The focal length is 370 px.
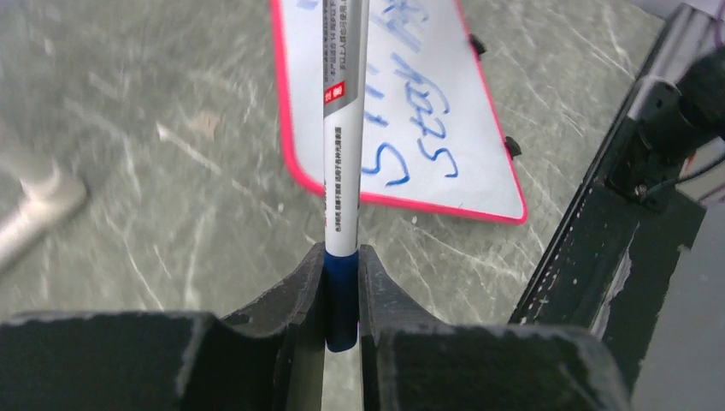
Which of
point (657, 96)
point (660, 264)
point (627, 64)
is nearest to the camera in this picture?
point (660, 264)

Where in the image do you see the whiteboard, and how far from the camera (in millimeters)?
(462, 137), 357 millimeters

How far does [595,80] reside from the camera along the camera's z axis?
1.637 feet

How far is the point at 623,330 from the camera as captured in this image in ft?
1.195

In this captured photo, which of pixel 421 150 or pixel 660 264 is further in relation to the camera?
pixel 660 264

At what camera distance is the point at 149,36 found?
1.527ft

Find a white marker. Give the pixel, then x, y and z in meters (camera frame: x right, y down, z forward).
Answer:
(345,128), at (-0.004, -0.020, 0.093)

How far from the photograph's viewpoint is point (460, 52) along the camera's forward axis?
0.433 m

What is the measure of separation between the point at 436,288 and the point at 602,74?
0.394 metres

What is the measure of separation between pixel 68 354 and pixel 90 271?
398 mm

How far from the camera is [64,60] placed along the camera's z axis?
1.448ft

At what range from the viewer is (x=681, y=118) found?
0.400 meters

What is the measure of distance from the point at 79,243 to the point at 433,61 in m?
0.398

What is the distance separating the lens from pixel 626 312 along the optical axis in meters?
0.372

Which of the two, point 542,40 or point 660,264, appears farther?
point 542,40

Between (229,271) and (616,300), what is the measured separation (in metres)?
0.394

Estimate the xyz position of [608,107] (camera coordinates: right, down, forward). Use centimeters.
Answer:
(32.6, -13.2, 48.3)

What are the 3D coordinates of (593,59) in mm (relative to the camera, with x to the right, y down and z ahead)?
(328, -209, 515)

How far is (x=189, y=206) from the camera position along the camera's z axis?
1.257 feet
